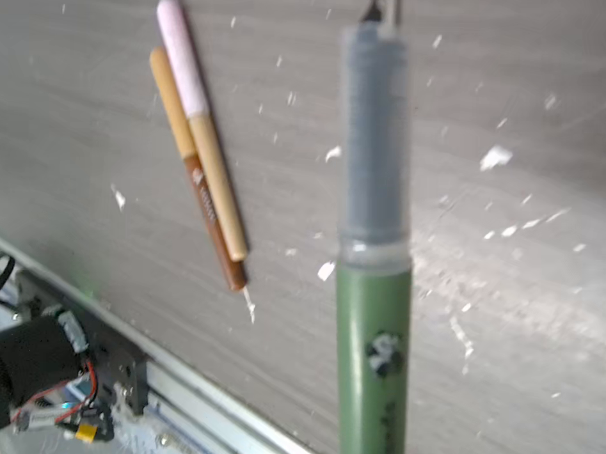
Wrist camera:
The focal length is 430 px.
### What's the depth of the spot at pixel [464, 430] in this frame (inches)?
7.8 inches

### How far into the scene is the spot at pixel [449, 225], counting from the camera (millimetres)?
180 millimetres

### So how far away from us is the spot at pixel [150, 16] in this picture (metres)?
0.280 metres

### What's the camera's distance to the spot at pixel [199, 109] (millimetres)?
256 millimetres

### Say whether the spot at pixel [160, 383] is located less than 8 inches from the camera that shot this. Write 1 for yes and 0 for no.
0

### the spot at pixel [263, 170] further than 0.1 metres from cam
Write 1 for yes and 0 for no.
1

